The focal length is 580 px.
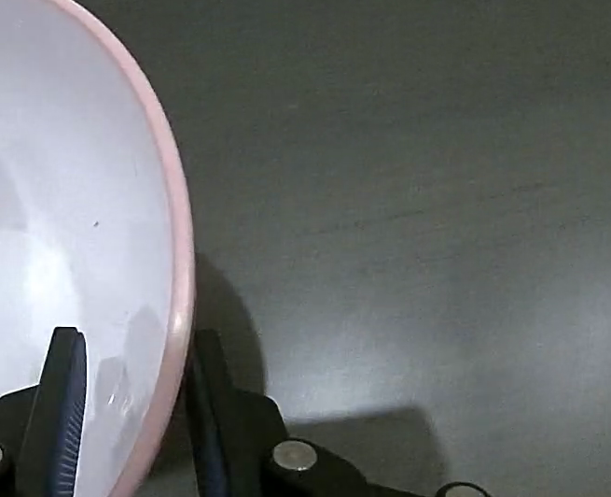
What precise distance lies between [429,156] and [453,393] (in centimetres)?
10.3

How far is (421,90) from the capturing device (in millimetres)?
270

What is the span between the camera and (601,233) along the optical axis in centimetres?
24.3

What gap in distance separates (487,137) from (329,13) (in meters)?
0.105

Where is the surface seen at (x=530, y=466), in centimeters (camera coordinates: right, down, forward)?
(9.5, 8.5, 21.0)

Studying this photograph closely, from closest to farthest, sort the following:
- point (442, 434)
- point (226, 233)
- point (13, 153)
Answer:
1. point (13, 153)
2. point (442, 434)
3. point (226, 233)

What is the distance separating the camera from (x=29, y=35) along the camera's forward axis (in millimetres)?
128

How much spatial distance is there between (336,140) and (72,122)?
0.144 m

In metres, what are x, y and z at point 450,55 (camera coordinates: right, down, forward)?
(0.077, -0.093, 0.277)

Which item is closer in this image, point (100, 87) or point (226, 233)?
point (100, 87)

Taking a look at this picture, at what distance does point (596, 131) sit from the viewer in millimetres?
260

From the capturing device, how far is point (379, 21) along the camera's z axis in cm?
28.6

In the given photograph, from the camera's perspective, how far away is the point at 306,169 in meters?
0.257

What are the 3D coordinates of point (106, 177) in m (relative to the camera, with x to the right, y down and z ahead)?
(-0.051, -0.019, 0.144)

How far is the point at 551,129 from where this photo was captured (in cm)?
26.1

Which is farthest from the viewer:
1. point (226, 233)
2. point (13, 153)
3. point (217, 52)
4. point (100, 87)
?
point (217, 52)

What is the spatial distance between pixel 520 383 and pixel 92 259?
0.171 m

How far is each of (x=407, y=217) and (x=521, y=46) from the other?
11.9 centimetres

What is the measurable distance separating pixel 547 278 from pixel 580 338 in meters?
0.030

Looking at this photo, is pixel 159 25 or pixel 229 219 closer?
pixel 229 219

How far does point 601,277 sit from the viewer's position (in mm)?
235

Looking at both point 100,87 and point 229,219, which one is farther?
point 229,219

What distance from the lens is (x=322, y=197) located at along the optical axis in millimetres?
253
